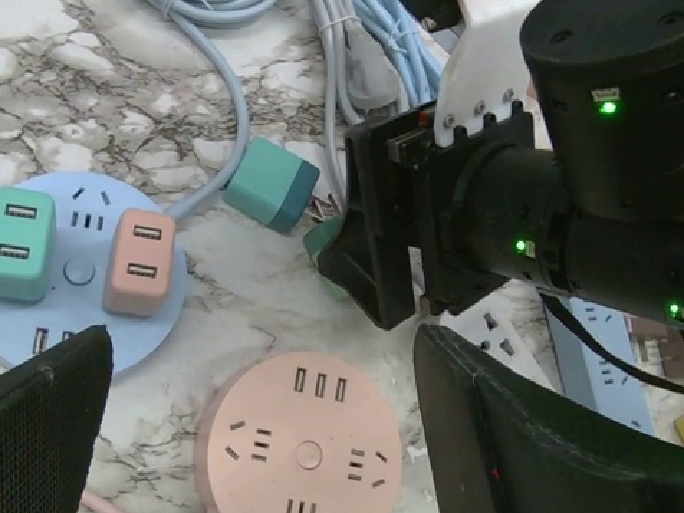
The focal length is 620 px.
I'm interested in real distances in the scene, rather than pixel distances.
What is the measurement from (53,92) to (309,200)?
0.543 feet

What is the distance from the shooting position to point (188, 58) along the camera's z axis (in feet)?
1.295

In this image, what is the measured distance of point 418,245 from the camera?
0.297m

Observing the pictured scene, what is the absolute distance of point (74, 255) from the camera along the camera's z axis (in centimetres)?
29.9

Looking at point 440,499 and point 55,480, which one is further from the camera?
point 440,499

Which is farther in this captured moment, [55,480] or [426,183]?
[426,183]

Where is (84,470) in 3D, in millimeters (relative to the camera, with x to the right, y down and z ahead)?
(-53, 44, 125)

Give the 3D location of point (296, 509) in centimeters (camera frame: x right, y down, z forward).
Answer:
(-2.3, 12.6, 30.9)

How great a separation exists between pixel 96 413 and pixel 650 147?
6.26 inches

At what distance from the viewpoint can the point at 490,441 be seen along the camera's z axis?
9.8 centimetres

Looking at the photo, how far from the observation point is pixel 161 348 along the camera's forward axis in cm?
33.3

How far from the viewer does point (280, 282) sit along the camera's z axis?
14.74 inches

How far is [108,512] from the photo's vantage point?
29.4cm

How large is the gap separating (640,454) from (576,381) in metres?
0.375

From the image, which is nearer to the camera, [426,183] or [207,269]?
[426,183]

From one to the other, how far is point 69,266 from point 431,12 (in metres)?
0.204

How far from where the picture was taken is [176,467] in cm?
31.8

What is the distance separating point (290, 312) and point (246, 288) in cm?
3.1

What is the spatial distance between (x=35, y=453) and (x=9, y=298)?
0.193 metres

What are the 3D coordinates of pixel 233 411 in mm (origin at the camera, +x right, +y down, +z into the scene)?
(-55, 78, 311)

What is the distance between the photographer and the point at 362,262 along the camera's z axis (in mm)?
326

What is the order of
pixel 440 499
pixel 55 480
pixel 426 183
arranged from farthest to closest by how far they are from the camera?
pixel 426 183
pixel 440 499
pixel 55 480

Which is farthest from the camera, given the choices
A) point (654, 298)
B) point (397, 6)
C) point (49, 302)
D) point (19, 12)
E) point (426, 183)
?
point (397, 6)
